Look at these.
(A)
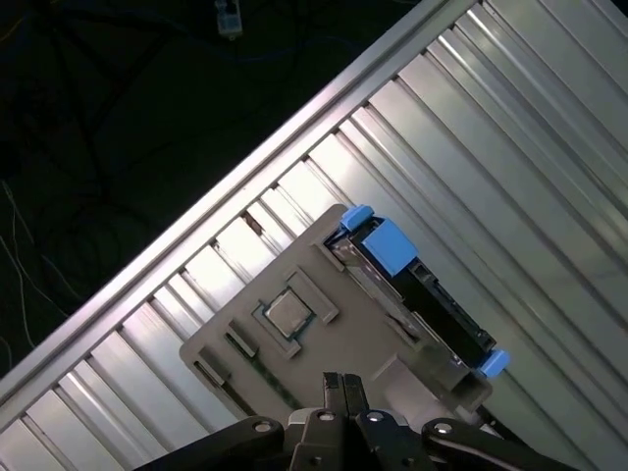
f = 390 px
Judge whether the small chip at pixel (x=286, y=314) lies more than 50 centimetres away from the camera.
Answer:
Nope
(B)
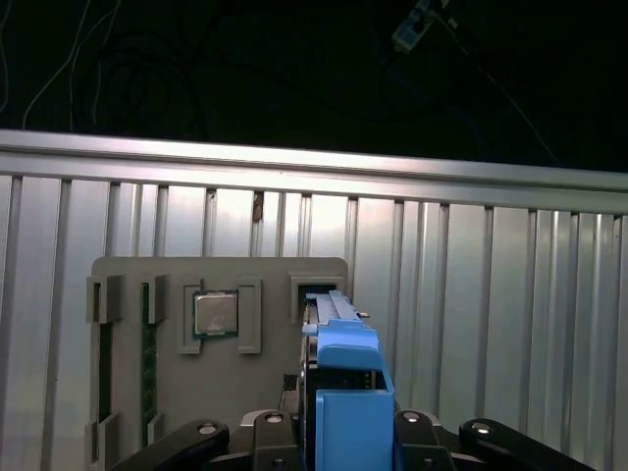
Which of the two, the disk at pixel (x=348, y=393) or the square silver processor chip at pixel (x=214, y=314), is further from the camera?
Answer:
The square silver processor chip
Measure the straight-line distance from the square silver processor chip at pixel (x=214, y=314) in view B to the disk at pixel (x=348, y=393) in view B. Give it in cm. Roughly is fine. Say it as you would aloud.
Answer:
Twenty-two centimetres
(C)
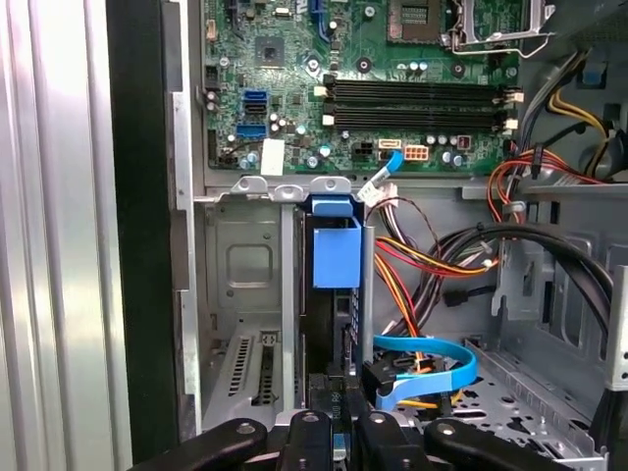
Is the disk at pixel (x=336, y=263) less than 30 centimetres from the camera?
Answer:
Yep
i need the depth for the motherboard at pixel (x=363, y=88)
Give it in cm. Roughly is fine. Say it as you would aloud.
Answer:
Twenty-nine centimetres
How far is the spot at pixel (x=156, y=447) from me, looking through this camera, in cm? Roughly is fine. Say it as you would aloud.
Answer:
Sixteen centimetres
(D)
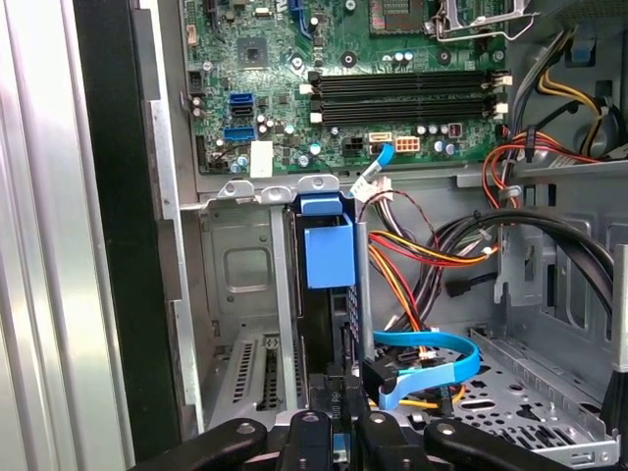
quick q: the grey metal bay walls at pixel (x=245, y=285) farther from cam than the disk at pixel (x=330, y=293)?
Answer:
Yep
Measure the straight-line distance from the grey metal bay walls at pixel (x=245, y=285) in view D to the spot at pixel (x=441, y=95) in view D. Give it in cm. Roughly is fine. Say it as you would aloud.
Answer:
Twenty-two centimetres
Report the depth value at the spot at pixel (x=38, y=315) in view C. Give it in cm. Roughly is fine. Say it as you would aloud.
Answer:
Thirty-two centimetres
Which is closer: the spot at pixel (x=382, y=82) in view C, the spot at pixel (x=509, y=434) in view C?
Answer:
The spot at pixel (x=509, y=434) in view C
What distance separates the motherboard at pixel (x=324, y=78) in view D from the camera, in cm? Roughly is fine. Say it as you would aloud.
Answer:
Twenty-nine centimetres
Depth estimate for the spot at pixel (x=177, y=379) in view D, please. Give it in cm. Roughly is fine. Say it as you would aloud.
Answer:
Fifteen centimetres
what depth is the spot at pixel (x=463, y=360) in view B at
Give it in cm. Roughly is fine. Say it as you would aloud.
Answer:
Thirty-three centimetres
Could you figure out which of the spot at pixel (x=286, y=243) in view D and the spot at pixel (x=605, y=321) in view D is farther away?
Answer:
The spot at pixel (x=605, y=321) in view D
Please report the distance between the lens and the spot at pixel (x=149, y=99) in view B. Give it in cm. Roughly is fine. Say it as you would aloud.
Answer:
One hundred fifteen centimetres
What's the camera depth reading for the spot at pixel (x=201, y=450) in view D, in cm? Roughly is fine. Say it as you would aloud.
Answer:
Nine centimetres
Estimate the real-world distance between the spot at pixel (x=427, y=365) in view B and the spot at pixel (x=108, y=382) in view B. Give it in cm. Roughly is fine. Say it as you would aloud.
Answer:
Twenty-six centimetres
